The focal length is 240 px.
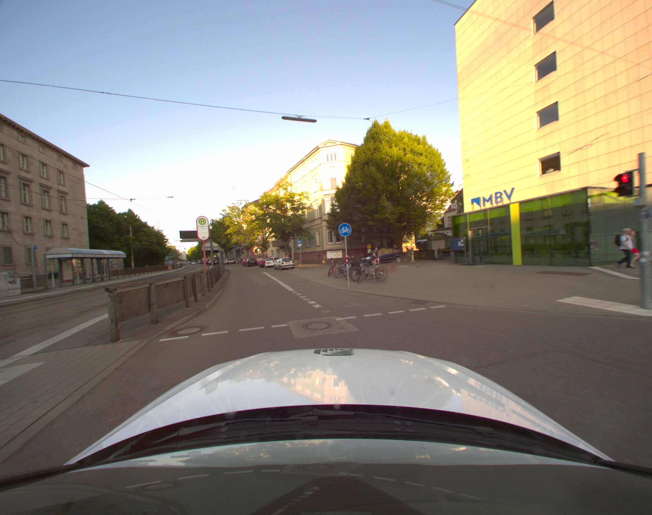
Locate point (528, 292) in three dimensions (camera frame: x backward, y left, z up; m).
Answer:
(-7.73, -6.27, -1.14)

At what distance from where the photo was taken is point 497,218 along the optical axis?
1660 cm

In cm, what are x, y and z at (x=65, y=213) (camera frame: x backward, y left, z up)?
(-3937, 4273, 677)

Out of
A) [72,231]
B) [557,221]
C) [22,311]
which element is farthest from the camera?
[72,231]

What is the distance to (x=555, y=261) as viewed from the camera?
16.0 m

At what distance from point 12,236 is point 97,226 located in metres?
22.4

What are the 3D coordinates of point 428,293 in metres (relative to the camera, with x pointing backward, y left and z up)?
(-8.60, -3.45, -1.31)

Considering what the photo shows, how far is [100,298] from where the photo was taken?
1284cm

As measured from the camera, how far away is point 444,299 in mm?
7665

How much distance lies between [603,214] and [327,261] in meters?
24.4

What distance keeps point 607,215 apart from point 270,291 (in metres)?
20.0

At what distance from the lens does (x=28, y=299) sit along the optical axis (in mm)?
13183

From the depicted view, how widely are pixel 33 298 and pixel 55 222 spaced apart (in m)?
35.3

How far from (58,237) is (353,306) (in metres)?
52.6

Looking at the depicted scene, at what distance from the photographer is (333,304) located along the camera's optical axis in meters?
7.93

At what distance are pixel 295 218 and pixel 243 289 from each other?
20.1 metres

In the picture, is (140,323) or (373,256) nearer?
(140,323)

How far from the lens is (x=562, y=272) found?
10.9 m

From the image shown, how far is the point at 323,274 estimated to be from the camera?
18195 millimetres

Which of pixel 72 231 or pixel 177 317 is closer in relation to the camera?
pixel 177 317

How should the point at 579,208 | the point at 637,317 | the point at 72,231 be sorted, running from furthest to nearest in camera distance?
the point at 72,231 → the point at 579,208 → the point at 637,317

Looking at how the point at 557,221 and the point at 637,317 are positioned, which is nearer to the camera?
the point at 637,317

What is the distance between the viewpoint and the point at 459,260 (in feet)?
62.9
